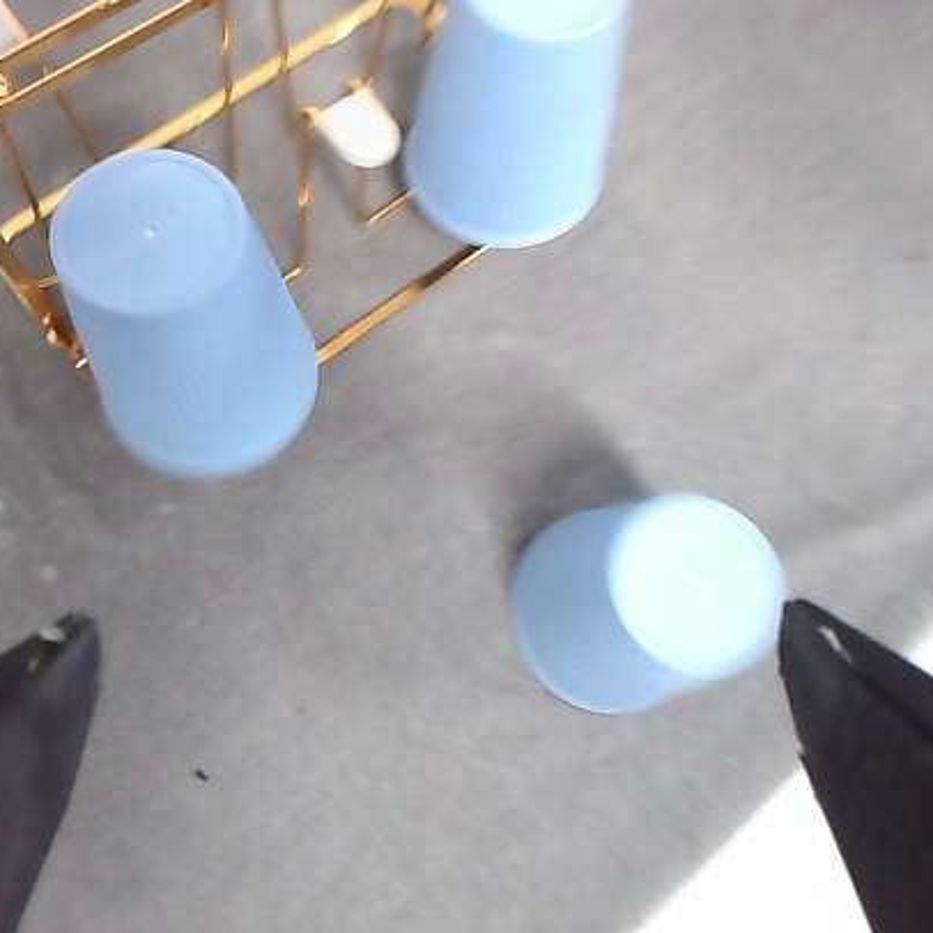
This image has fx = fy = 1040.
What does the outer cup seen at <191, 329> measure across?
0.063 metres
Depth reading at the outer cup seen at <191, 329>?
0.309 metres
